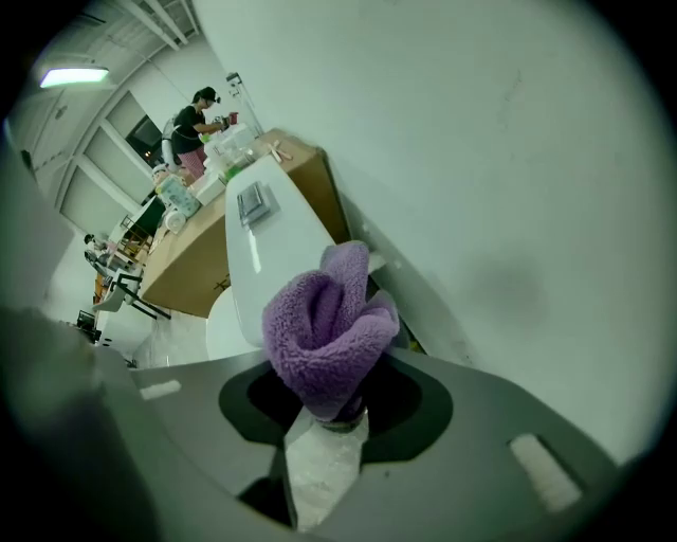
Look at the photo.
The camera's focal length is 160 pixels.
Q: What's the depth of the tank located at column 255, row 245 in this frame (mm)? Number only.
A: 184
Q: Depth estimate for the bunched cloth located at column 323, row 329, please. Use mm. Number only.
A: 74
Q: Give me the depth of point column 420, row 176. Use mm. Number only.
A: 166
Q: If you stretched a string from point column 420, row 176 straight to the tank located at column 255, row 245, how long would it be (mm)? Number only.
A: 219
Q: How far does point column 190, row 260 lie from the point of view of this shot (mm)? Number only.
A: 407
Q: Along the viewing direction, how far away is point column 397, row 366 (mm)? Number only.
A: 63
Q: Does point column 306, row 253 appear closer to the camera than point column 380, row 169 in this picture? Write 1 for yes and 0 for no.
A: 1
